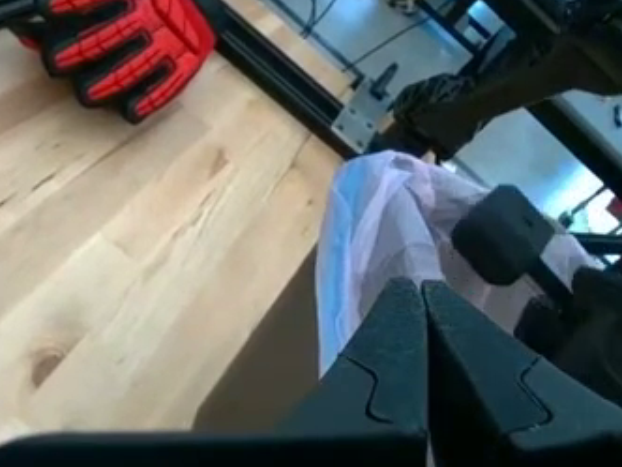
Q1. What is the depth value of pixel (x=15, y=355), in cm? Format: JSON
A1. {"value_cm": 40}

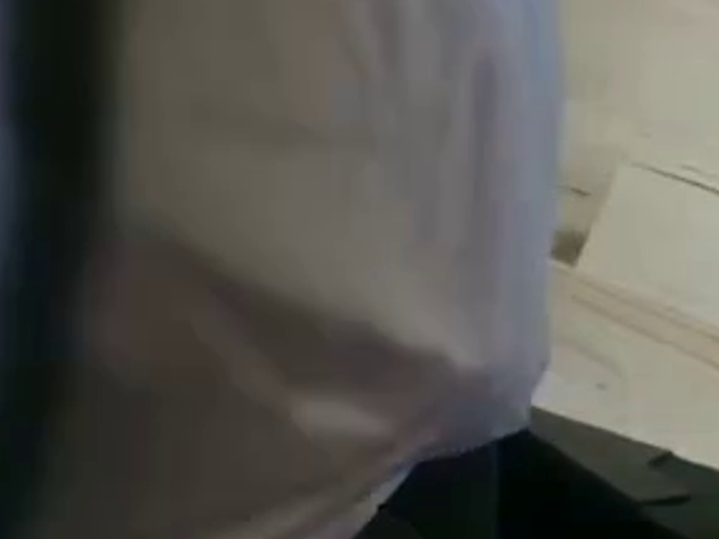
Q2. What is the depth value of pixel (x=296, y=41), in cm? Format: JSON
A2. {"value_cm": 22}

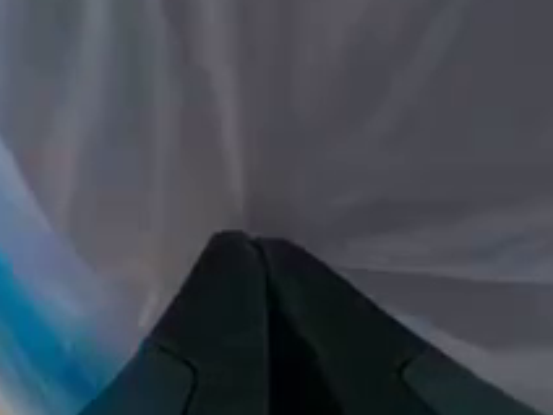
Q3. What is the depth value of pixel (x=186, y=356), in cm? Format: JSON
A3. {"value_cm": 7}

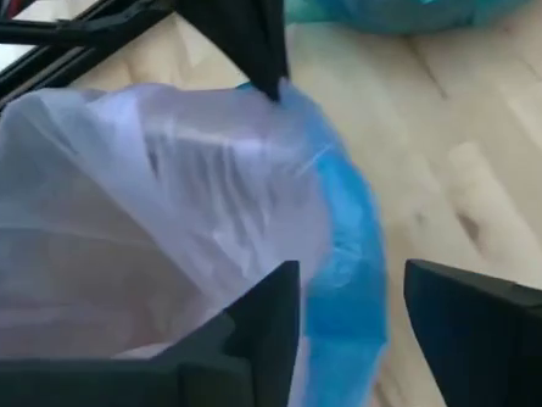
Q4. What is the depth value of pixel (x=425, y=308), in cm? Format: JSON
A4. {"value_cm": 9}

